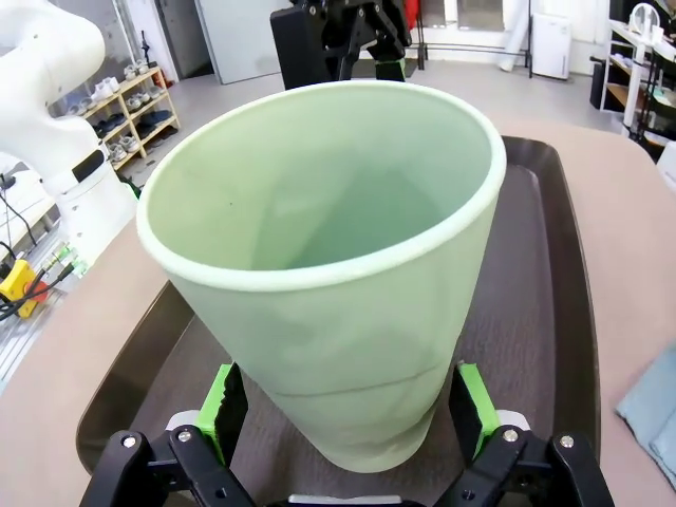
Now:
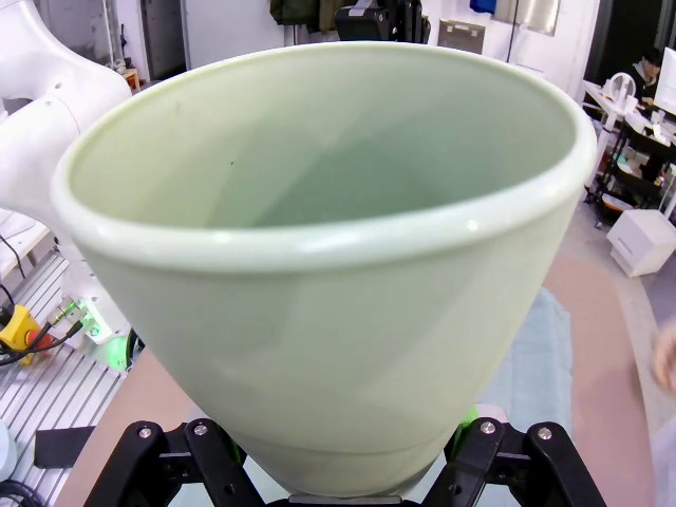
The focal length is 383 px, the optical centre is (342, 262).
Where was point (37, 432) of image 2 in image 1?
hidden
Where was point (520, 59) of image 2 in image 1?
[542, 8]
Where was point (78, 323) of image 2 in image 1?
[69, 266]
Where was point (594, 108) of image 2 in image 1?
[622, 45]
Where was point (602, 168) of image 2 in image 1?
[640, 105]
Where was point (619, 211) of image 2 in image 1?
[661, 148]
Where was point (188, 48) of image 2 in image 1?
[210, 42]
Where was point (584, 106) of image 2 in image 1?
[612, 45]
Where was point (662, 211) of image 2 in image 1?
out of view
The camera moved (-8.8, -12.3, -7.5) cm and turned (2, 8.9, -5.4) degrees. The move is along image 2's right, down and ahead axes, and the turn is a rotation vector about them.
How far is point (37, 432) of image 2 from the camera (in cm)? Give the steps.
Match in image 1: hidden, so can't triangulate
Estimated depth ≈ 40.1 cm
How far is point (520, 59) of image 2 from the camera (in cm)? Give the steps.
Match in image 1: (542, 8)
Lens distortion: too large to triangulate
Estimated depth ≈ 291.1 cm
